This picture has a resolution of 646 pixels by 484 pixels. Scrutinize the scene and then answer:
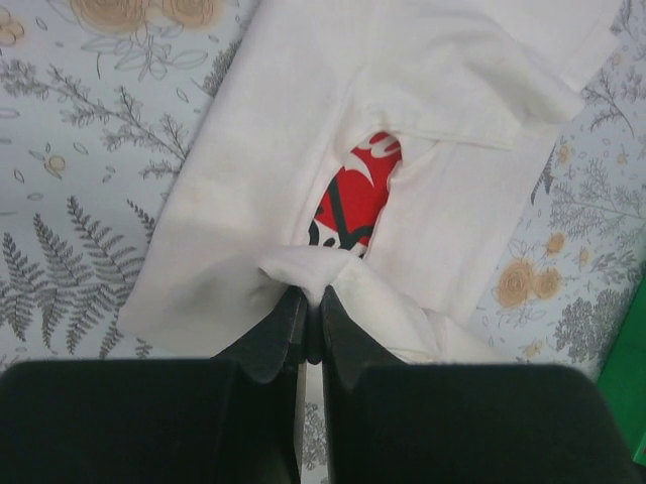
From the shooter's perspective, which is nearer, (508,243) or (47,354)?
(47,354)

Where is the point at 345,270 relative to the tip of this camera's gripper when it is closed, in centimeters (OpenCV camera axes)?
(1.4, -0.8, 0.8)

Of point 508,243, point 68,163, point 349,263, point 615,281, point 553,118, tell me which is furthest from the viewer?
point 615,281

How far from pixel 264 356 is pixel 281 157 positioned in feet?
0.624

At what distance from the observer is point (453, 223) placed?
0.315 metres

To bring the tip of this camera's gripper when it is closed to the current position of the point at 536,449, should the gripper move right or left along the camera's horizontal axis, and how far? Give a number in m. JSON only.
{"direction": "right", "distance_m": 0.018}

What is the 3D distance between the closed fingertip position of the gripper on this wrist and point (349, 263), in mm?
20

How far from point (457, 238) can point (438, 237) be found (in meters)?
0.019

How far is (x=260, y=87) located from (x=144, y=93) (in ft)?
0.218

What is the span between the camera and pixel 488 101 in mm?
302

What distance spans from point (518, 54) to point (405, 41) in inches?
3.21

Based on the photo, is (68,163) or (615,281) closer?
(68,163)

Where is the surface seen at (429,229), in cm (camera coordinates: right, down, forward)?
(8.9, -1.3, 30.7)

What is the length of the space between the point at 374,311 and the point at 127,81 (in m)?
0.180

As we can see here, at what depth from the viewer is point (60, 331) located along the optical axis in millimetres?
227

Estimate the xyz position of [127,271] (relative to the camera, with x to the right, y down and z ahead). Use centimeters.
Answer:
(-11.1, 1.5, 23.4)

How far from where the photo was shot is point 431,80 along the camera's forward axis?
0.276 metres

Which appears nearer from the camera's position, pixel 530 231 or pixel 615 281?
pixel 530 231

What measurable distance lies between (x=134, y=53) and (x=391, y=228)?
0.646 ft

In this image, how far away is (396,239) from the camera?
11.73 inches

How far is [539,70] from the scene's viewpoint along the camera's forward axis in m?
0.281

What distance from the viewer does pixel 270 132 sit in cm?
24.8

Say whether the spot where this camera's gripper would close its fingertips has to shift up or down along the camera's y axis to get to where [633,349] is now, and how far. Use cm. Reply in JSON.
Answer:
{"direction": "down", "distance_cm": 9.0}

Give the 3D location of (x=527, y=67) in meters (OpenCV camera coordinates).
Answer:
(0.150, -0.126, 0.276)

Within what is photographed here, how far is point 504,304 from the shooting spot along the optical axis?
35.5 cm

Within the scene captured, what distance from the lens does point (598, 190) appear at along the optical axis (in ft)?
1.210

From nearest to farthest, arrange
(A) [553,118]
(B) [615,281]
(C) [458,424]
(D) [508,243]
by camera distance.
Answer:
(C) [458,424] → (A) [553,118] → (D) [508,243] → (B) [615,281]
